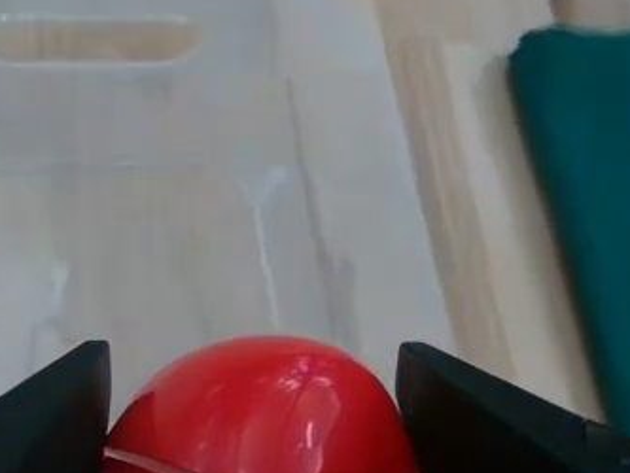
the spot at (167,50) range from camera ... 23 cm
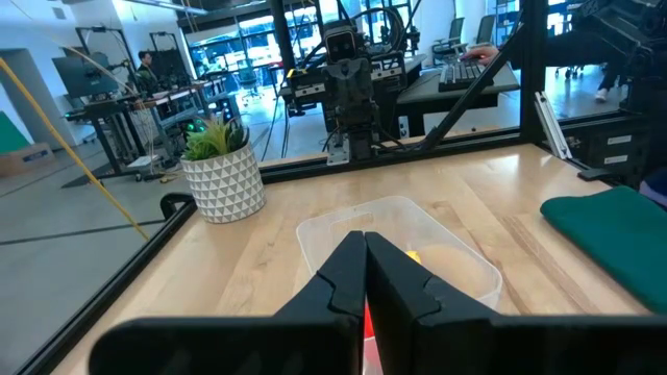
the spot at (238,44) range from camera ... 428 cm
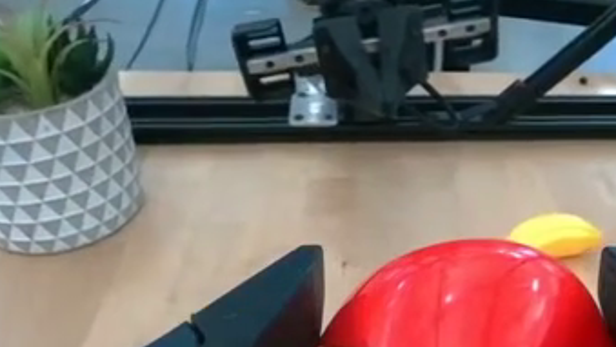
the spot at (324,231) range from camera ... 50 cm
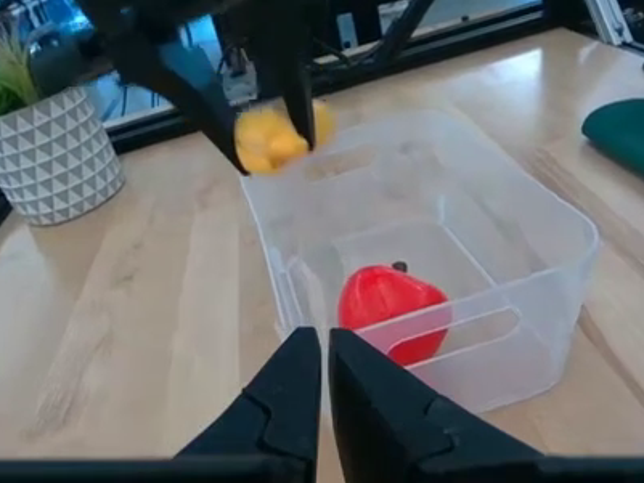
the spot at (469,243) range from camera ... 35 cm
